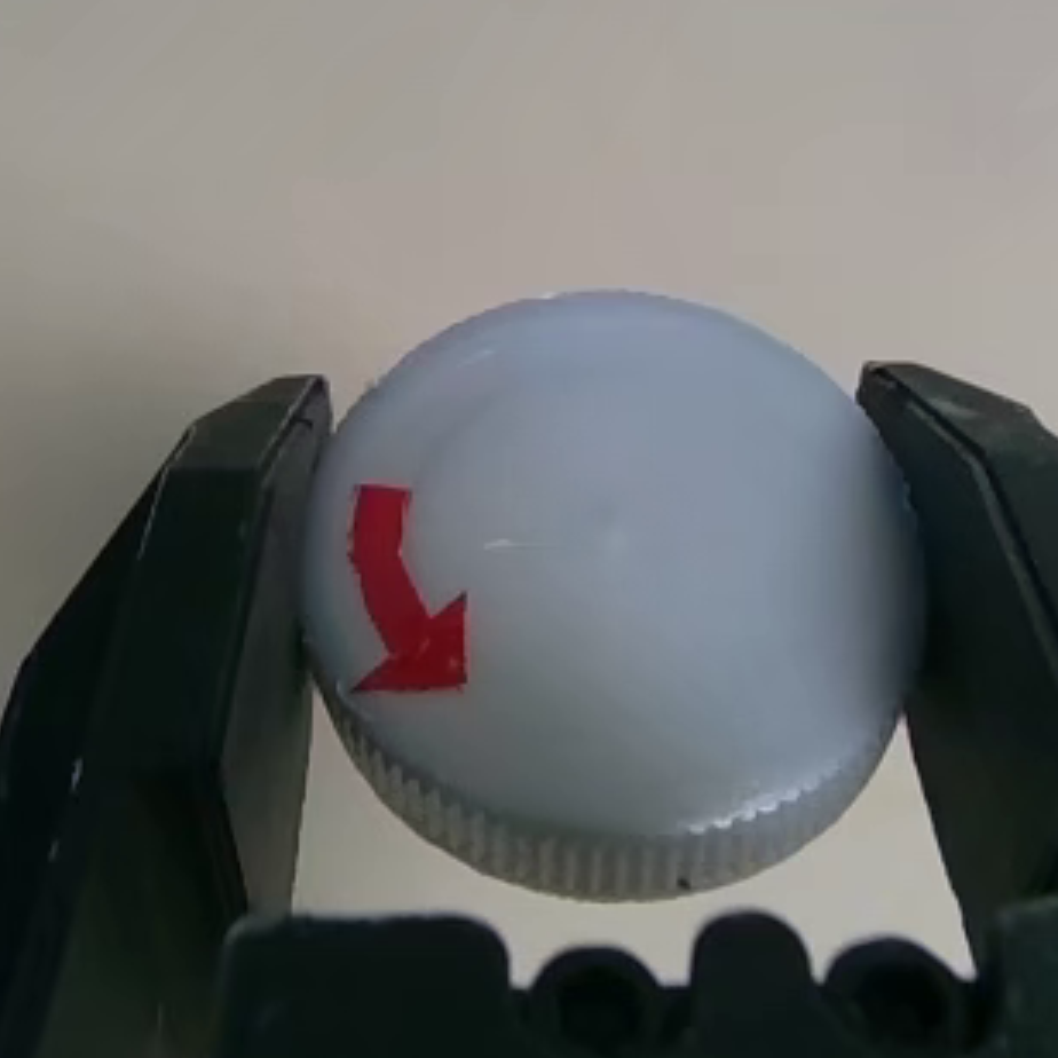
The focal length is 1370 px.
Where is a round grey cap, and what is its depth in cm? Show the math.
Position in the image: (606, 585)
Opposite edges: (304, 597), (918, 597)
Apparent size = 918 − 304 = 614 px
Actual size ≈ 4.9 cm
Depth = focal length × actual size / apparent size = 1370 × 4.9 / 614 = 10.9 cm
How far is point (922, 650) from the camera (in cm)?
10.7
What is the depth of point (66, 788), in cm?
8.0
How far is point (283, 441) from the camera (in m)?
0.11
